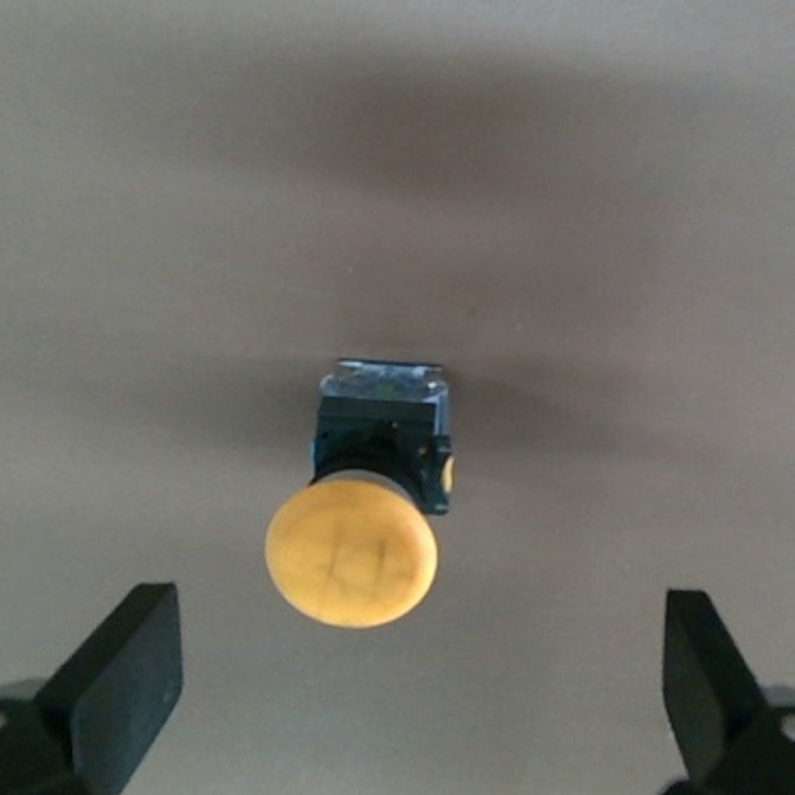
Input: What is the projected distance from the fingertips to the yellow button at (x=348, y=542) along the approach direction? Roughly is fine.
Output: Looks like 20 millimetres.
Input: Lateral offset, tool tip to the yellow button at (x=348, y=542)? Roughly is fine.
Output: Roughly 19 millimetres left for the yellow button at (x=348, y=542).
